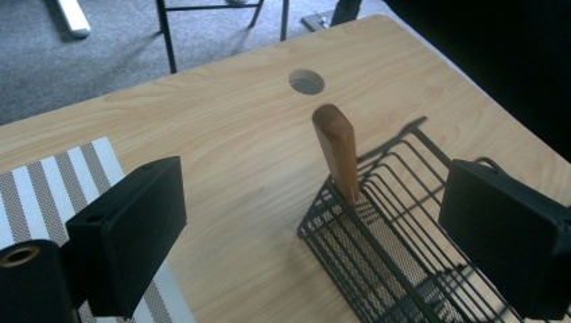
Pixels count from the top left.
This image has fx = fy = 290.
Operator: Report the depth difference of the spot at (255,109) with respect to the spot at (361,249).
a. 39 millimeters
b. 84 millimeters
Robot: b. 84 millimeters
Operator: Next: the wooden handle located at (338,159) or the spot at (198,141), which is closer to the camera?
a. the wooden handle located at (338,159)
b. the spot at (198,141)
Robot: a. the wooden handle located at (338,159)
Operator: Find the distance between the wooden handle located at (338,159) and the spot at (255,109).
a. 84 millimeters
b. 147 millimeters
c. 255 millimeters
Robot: c. 255 millimeters
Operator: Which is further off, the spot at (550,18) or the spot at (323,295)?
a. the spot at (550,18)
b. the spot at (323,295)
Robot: a. the spot at (550,18)
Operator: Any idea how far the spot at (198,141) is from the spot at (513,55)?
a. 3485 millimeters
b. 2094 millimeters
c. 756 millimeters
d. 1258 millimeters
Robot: d. 1258 millimeters
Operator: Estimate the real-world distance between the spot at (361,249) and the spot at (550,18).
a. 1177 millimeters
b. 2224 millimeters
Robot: a. 1177 millimeters
